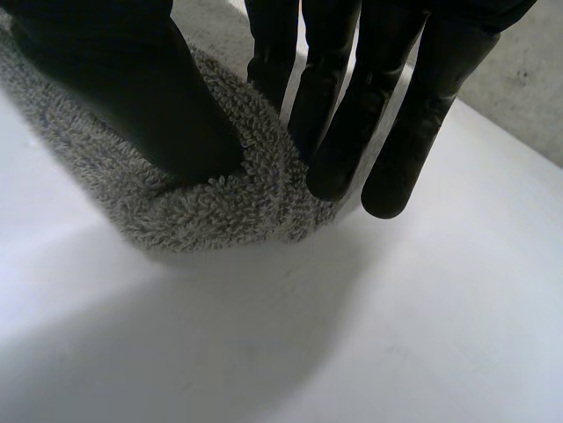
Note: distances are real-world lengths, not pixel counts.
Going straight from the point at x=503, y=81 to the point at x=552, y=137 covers 11.2 cm.
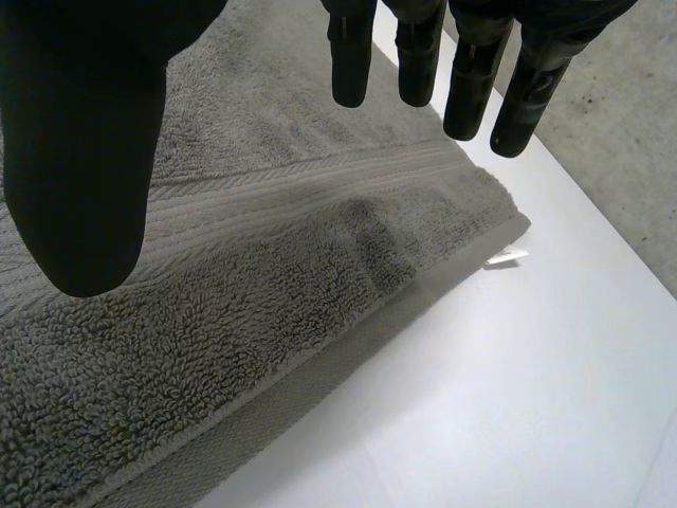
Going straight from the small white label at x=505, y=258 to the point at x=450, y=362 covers 12.6 cm.
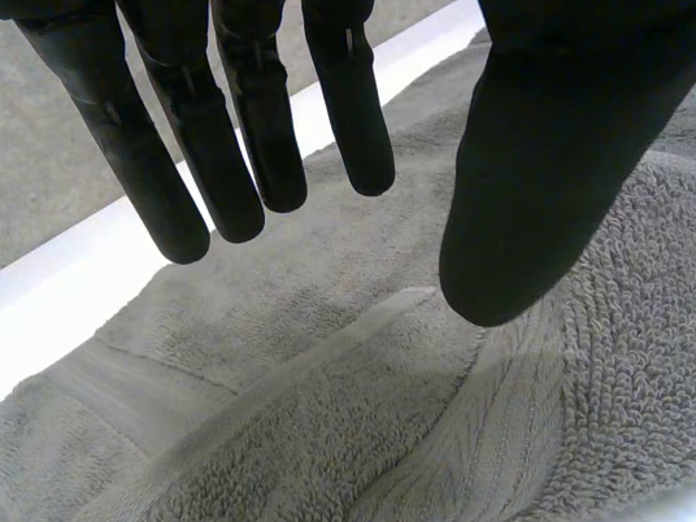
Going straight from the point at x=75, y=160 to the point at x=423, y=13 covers 63.6 cm.
